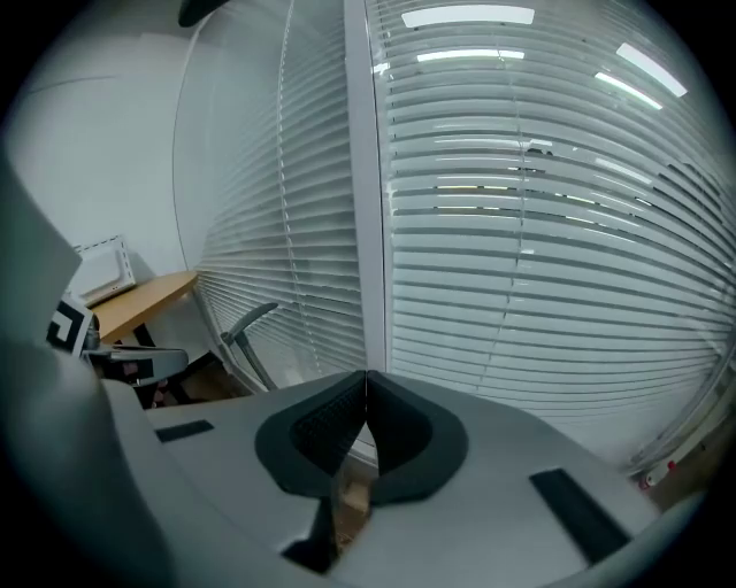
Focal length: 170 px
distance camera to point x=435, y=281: 20.0cm
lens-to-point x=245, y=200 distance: 30.0cm
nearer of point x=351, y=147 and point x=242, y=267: point x=351, y=147
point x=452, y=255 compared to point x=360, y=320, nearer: point x=452, y=255
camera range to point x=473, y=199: 15.2cm
